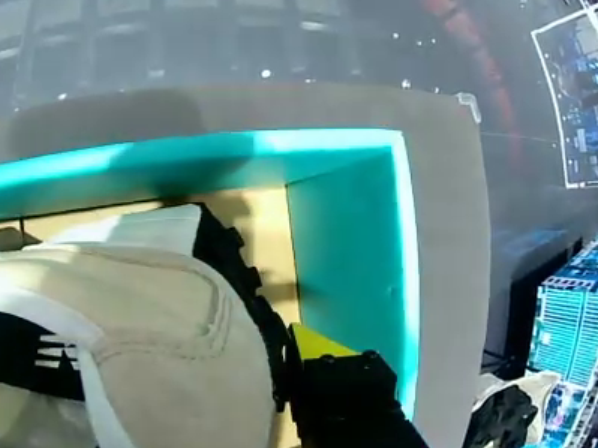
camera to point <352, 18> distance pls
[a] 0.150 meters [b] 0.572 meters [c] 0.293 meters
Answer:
[c] 0.293 meters
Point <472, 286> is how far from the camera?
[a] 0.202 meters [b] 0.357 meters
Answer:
[b] 0.357 meters
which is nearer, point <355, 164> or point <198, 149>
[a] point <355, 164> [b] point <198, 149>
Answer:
[b] point <198, 149>
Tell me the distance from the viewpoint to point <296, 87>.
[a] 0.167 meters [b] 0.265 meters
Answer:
[b] 0.265 meters
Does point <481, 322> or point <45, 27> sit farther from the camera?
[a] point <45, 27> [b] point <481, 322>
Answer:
[b] point <481, 322>
